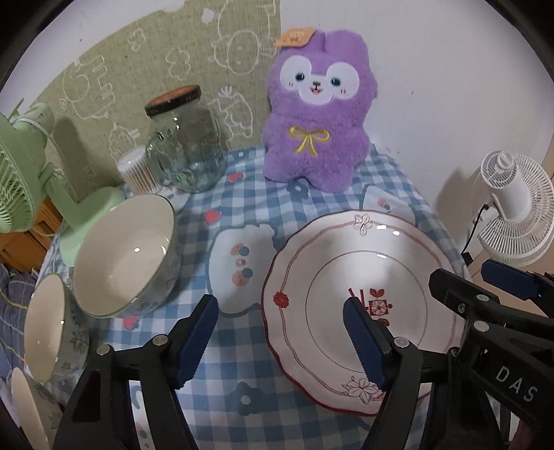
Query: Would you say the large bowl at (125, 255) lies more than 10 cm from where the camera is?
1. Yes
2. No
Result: 1.
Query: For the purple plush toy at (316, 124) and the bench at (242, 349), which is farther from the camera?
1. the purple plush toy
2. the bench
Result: 1.
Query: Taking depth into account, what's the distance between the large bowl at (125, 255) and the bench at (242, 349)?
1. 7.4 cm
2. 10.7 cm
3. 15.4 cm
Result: 3.
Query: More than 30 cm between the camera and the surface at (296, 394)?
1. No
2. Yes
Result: 1.
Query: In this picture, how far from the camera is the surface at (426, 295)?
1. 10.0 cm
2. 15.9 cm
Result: 2.
